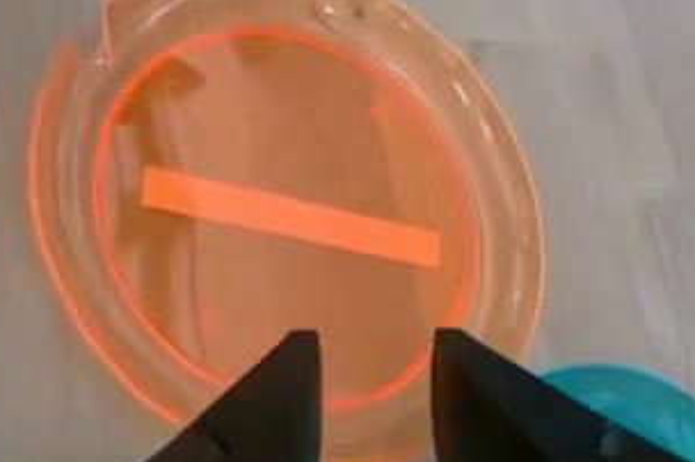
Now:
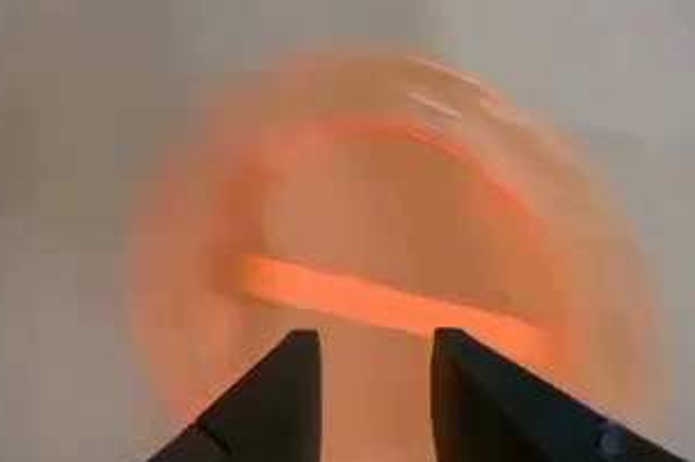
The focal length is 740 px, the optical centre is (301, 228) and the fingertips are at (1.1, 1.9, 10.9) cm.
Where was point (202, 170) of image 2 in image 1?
[95, 79]
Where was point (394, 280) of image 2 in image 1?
[299, 192]
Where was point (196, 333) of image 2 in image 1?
[102, 251]
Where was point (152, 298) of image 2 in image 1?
[47, 212]
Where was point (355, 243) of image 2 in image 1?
[259, 156]
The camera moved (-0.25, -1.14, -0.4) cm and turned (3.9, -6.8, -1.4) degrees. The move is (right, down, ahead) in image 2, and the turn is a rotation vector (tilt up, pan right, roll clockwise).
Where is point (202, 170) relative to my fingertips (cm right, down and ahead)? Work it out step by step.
In image 1: (95, 79)
Lens distortion: small
Corrected for the turn = (95, 79) rotated by (-3.9, 6.8, 1.4) degrees = (192, 130)
Parallax in y = 130 - 170 = -40 px
Pixels from centre = 130 - 228 = -98 px
Depth = (focal length · move down - pixels from centre · move ahead) / parallax = (740 · (-1.14) - (-98) · (-0.4)) / (-40) = (-843.6 - 39.2) / (-40) = -882.8 / (-40) = 22.1 cm
Right of the camera = (x - centre x) · depth / focal length = (202 - 301) · 22.1 / 740 = -3.0 cm
Down from the camera = (y - centre y) · depth / focal length = (170 - 228) · 22.1 / 740 = -1.7 cm
From the fingertips = (right, down, depth) - fingertips = (-3.0, -1.7, 22.1) - (1.1, 1.9, 10.9) = (-4.1, -3.6, 11.2) cm
Between the fingers? no
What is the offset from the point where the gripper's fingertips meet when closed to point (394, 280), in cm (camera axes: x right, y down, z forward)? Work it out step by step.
In image 1: (299, 192)
Lens distortion: small
Corrected for the turn = (299, 192) rotated by (-3.9, 6.8, 1.4) degrees = (387, 243)
Parallax in y = 243 - 280 = -37 px
Pixels from centre = 243 - 228 = 15 px
Depth = (focal length · move down - pixels from centre · move ahead) / parallax = (740 · (-1.14) - 15 · (-0.4)) / (-37) = (-843.6 - (-6)) / (-37) = -837.6 / (-37) = 22.6 cm
Right of the camera = (x - centre x) · depth / focal length = (394 - 301) · 22.6 / 740 = 2.8 cm
Down from the camera = (y - centre y) · depth / focal length = (280 - 228) · 22.6 / 740 = 1.6 cm
From the fingertips = (right, down, depth) - fingertips = (2.8, 1.6, 22.6) - (1.1, 1.9, 10.9) = (1.7, -0.3, 11.7) cm
Between the fingers? no
